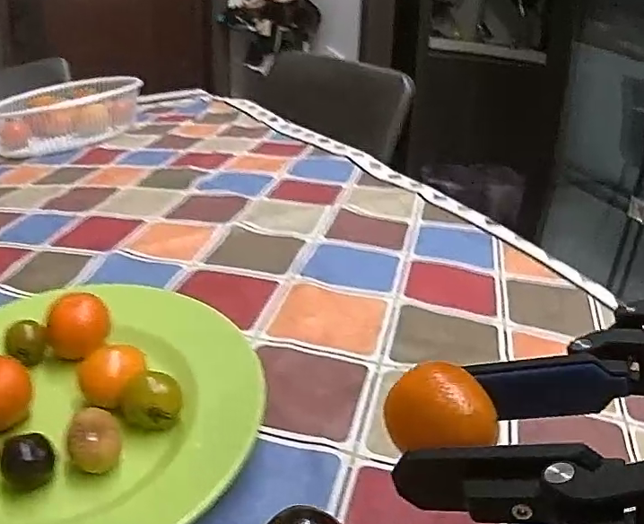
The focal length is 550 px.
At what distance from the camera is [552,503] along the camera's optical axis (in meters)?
0.10

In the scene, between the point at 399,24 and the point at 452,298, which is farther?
the point at 399,24

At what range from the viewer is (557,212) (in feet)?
4.84

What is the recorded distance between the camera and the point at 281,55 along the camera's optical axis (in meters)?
0.93

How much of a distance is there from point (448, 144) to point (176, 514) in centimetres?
230.3

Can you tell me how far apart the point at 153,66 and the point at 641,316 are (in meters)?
2.50

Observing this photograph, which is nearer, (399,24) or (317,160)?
(317,160)

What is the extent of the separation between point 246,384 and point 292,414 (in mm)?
31

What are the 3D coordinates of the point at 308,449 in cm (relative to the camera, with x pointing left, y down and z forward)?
(0.6, 8.9, 25.3)

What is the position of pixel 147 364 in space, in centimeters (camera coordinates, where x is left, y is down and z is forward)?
(8.9, 5.0, 26.9)

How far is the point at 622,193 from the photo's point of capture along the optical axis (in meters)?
1.28

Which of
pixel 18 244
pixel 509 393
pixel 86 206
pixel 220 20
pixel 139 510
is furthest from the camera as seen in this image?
pixel 220 20

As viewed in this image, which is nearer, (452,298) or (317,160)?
(452,298)

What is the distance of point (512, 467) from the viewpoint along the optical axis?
0.12 metres

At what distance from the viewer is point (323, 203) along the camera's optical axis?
0.55 metres

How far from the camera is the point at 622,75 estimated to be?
1.20 meters

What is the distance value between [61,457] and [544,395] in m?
0.21

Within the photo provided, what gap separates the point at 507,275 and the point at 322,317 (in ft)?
0.56

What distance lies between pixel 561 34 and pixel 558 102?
195 millimetres

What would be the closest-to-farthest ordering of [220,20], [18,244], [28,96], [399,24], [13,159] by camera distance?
[18,244] < [13,159] < [28,96] < [399,24] < [220,20]

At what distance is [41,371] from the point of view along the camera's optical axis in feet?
0.94

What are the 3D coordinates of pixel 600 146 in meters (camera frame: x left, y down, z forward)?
(-0.718, -0.342, 1.307)

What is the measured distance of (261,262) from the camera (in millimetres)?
425
